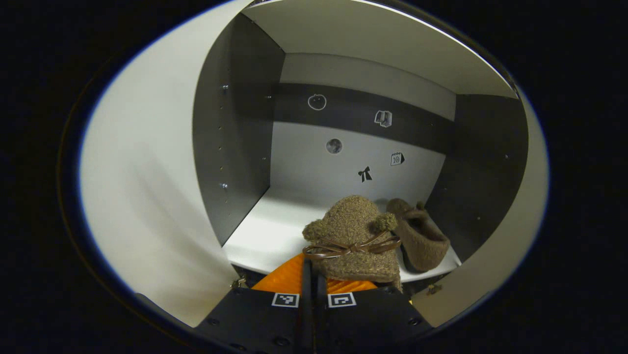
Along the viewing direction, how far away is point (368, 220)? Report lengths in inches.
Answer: 5.3 inches
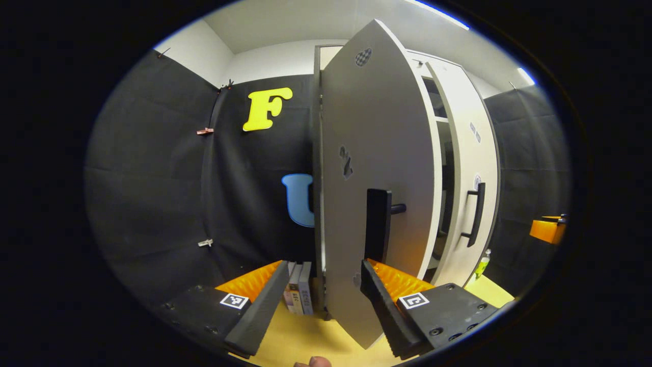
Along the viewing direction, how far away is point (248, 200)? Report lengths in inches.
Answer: 32.9 inches
